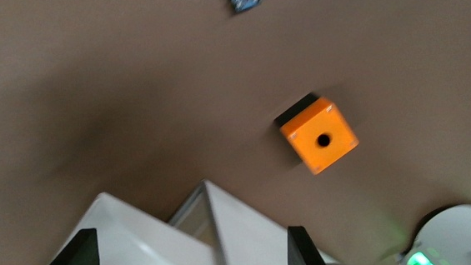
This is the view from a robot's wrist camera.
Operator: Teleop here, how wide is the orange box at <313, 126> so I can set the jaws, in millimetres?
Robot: Somewhere near 77mm.
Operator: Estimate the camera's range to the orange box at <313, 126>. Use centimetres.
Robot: Roughly 42.7cm.
